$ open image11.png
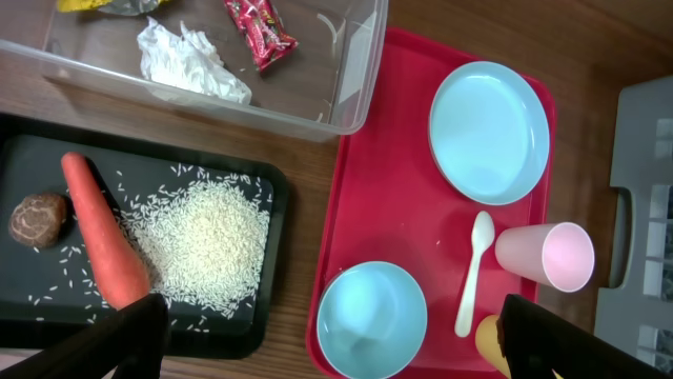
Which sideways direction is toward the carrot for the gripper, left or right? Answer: left
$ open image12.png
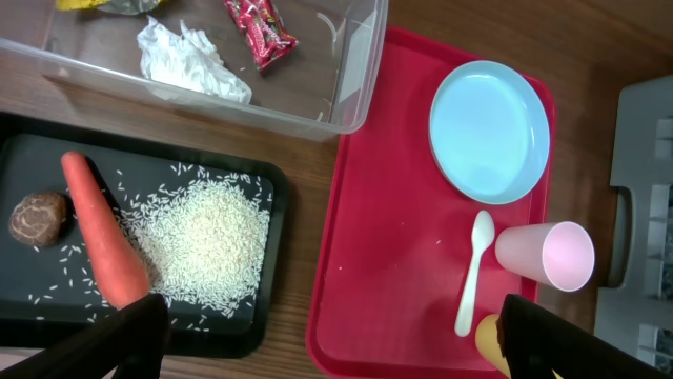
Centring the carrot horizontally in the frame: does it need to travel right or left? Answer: right
